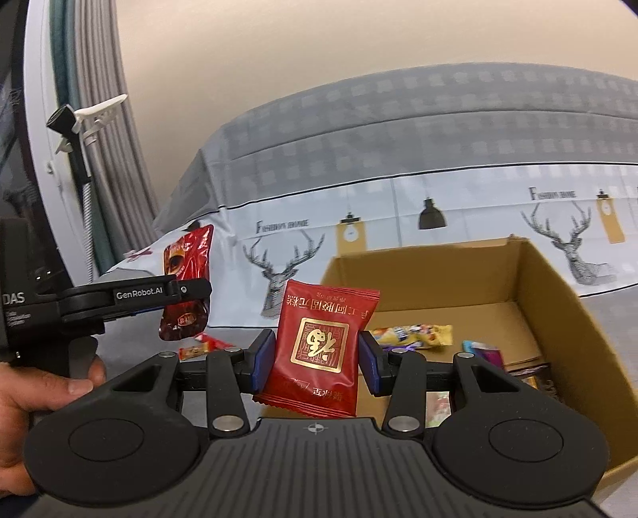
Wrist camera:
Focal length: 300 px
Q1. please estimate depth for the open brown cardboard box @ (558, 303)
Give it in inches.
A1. 9.8 inches

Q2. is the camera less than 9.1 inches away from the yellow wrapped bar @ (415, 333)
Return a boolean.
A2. false

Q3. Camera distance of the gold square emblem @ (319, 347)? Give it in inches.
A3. 4.9 inches

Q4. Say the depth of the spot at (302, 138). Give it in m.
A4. 0.656 metres

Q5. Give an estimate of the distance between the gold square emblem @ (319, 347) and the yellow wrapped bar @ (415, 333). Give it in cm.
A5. 26.5 centimetres

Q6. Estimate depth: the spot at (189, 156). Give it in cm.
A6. 94.9 centimetres

